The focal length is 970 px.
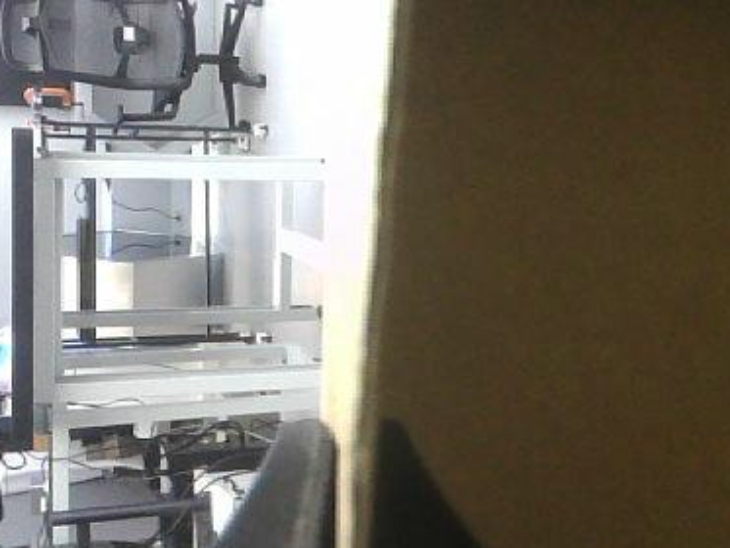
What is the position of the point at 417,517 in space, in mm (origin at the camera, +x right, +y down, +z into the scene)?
(5, 23, 92)

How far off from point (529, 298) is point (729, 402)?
0.107ft

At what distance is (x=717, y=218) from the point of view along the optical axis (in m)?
0.14

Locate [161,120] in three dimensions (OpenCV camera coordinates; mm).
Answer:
(-788, -596, 3707)

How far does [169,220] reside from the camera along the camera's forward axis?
396.3 centimetres

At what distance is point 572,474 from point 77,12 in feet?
11.67

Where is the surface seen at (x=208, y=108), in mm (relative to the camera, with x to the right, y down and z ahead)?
(-631, -668, 3858)

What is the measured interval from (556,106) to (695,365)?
1.64 inches

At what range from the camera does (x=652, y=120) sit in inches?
5.30

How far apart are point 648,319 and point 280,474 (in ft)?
0.21

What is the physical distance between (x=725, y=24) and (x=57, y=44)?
3.54 m

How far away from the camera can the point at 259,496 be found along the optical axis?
0.315 ft

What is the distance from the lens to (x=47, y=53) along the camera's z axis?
3.37 m

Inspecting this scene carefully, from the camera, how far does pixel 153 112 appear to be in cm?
365.7

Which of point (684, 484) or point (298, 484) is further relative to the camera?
point (684, 484)

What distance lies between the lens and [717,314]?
0.14 metres

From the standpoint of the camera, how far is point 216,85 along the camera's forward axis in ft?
12.64

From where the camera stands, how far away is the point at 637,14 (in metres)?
0.13

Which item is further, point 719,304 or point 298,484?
point 719,304
